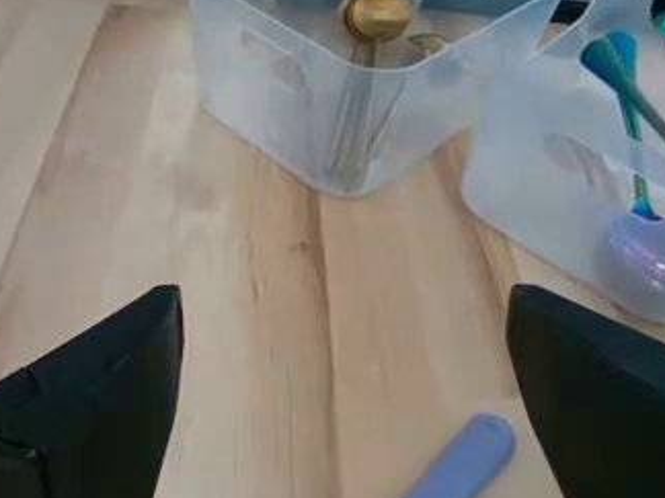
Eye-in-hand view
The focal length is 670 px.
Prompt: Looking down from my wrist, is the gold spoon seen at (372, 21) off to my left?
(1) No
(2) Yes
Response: 1

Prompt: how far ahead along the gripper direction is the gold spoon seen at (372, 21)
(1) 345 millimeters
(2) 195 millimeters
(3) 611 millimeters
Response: 1

